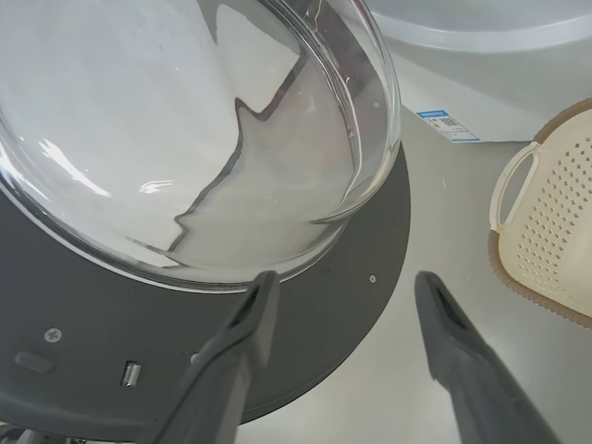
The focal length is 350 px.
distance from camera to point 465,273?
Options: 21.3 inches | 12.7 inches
21.3 inches
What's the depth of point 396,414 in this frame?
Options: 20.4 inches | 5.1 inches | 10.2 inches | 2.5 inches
20.4 inches
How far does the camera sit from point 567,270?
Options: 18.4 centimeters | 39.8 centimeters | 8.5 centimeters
39.8 centimeters
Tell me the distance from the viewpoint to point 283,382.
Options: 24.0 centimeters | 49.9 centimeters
24.0 centimeters
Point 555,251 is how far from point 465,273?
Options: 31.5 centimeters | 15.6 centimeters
15.6 centimeters
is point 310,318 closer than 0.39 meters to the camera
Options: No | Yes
Yes
